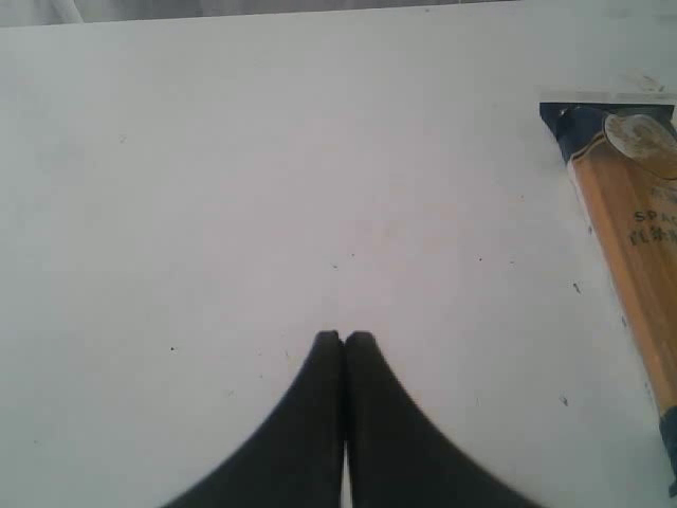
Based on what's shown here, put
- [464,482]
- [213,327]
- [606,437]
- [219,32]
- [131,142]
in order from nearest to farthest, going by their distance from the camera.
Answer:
1. [464,482]
2. [606,437]
3. [213,327]
4. [131,142]
5. [219,32]

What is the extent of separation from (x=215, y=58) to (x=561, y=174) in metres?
0.393

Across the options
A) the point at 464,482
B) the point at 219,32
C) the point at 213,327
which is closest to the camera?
the point at 464,482

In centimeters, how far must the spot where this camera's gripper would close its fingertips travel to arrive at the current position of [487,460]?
16.5

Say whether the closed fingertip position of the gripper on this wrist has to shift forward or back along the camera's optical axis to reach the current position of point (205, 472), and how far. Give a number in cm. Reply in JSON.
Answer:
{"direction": "forward", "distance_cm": 13.1}

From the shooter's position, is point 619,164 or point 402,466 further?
point 619,164

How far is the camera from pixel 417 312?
0.312m

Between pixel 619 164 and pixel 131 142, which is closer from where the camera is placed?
pixel 619 164

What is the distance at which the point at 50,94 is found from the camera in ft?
1.816

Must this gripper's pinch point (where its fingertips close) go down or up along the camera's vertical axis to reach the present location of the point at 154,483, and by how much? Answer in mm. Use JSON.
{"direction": "down", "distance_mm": 87}

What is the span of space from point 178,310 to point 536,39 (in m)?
0.458

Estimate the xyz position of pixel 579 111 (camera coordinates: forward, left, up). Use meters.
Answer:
(0.376, -0.174, 0.085)

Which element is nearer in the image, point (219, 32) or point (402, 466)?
point (402, 466)

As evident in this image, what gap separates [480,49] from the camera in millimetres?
547

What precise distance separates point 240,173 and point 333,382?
350 mm

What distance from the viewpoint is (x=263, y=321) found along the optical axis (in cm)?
31.5

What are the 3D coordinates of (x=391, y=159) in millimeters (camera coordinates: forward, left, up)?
(422, -45, 58)

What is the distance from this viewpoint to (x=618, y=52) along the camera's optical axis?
51.3 cm

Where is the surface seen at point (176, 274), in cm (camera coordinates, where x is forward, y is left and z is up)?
(34.9, 10.7, -2.9)

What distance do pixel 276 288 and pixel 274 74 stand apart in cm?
29.6

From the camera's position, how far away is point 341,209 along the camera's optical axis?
38.3 centimetres

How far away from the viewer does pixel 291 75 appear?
54.3cm

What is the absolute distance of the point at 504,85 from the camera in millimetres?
491

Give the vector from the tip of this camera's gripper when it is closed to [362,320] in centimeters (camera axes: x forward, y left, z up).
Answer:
(19.1, -1.4, -2.2)

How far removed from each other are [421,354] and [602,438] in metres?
0.094

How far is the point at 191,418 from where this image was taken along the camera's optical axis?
27.2 cm

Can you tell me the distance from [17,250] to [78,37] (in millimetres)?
397
